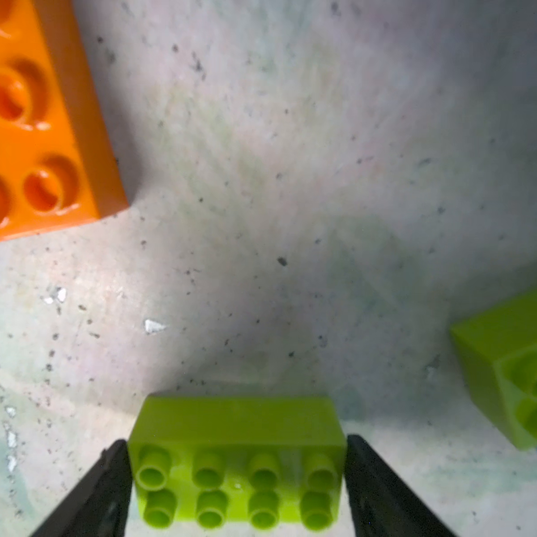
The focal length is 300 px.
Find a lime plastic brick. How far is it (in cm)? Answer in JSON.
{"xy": [230, 459], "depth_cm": 8.6}
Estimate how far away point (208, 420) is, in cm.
9.3
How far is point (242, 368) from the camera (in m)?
0.10
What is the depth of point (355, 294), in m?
0.09
